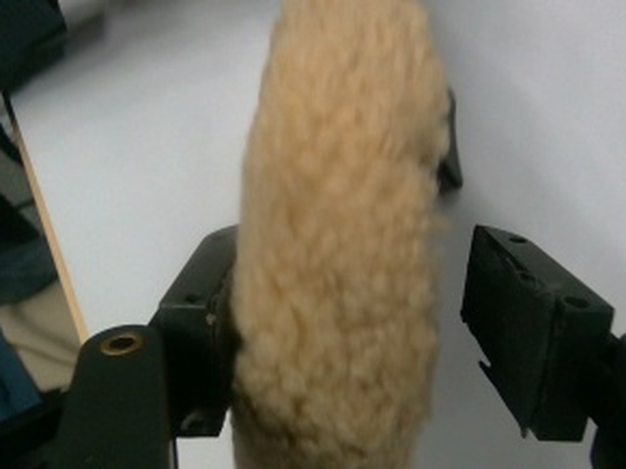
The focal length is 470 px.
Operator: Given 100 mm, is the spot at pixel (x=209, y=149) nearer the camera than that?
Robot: no
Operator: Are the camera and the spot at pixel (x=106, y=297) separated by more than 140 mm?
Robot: yes
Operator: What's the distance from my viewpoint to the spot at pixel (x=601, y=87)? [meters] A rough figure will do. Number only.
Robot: 0.21
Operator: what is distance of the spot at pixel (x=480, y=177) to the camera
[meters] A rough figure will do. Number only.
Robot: 0.20
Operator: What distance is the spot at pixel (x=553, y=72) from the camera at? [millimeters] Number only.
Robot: 221
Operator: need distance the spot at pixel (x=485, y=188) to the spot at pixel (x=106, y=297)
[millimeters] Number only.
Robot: 172
